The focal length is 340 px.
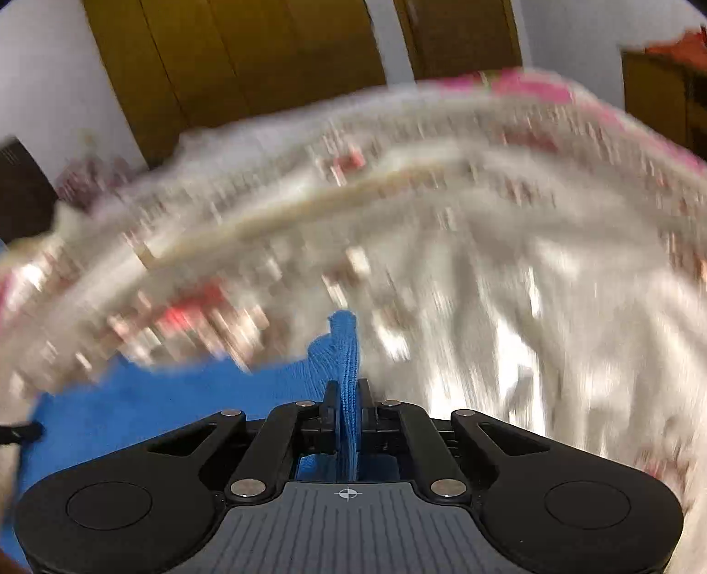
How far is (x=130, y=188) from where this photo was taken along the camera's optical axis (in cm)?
97.4

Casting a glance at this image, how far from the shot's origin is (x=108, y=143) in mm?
1600

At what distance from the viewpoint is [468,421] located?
8.2cm

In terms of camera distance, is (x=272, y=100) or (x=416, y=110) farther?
(x=272, y=100)

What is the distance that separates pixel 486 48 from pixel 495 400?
278.6cm

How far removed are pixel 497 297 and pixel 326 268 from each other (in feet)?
0.484

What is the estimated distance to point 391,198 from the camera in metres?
0.366

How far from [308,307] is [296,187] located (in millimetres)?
278

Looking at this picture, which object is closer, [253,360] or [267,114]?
[253,360]

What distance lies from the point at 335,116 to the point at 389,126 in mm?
159

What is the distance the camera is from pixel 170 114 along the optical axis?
70.45 inches

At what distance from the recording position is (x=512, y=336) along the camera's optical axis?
181 mm

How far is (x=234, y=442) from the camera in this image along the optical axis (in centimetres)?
7.5

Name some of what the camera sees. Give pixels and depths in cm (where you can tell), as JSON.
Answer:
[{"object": "wooden side cabinet", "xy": [659, 94]}, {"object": "cloth", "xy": [165, 401], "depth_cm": 23.1}, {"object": "sweater", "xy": [345, 355]}]

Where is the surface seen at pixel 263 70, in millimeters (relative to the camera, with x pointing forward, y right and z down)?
(1684, -522, -1286)

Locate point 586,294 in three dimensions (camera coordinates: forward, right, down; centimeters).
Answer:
(19.1, 15.6, 0.3)

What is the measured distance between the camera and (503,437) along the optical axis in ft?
0.244

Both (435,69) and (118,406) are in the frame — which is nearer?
(118,406)
